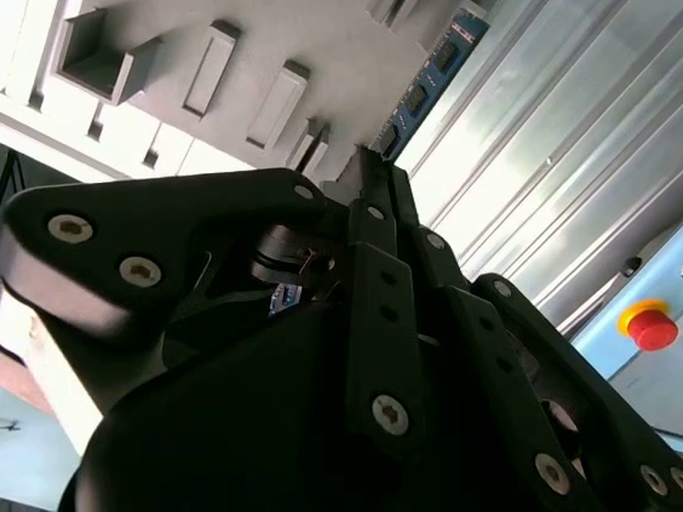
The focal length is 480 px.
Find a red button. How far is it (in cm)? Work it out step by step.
Pixel: (652, 329)
Opposite edges: (637, 315), (668, 346)
Apparent size = √((668 - 637)² + (346 - 315)²) = 44 px
True size ≈ 3.0 cm
Distance = focal length × true size / apparent size = 480 × 3.0 / 44 = 32.7 cm
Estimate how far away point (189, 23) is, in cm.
28.0
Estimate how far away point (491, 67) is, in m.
0.299
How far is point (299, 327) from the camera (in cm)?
8.3
